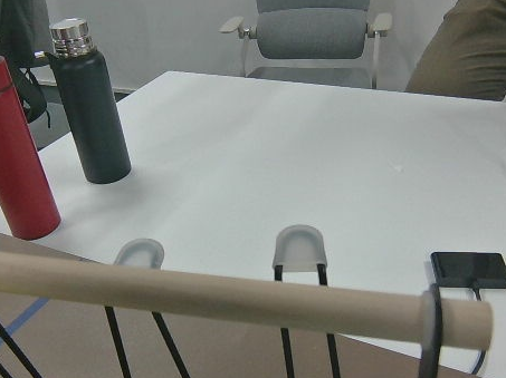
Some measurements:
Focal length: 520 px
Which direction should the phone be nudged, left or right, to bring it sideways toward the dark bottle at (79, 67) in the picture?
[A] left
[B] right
A
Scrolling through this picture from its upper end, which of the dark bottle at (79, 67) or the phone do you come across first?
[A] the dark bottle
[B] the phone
A
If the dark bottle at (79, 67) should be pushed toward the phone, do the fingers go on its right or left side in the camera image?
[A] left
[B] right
A
